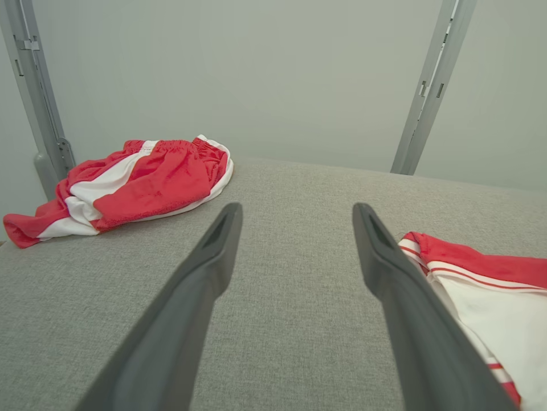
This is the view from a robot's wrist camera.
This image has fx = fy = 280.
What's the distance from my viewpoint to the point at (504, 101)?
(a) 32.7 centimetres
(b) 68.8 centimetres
b

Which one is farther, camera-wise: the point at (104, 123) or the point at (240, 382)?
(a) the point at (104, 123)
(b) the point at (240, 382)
a

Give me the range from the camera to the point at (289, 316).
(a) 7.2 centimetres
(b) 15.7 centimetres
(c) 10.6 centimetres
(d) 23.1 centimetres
d

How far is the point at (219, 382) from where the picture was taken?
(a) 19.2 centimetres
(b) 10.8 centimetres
a

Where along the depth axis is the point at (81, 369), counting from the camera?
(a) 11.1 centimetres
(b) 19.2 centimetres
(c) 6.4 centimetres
b

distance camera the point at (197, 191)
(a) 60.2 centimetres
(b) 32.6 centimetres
b

